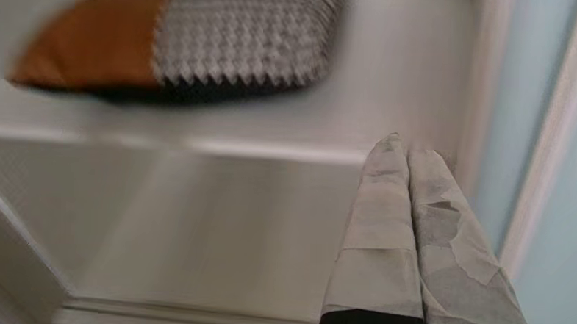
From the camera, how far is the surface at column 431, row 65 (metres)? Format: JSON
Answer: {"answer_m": 0.649}
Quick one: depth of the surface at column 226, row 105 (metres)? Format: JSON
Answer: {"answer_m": 0.637}
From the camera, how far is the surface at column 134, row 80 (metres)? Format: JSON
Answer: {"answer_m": 0.621}
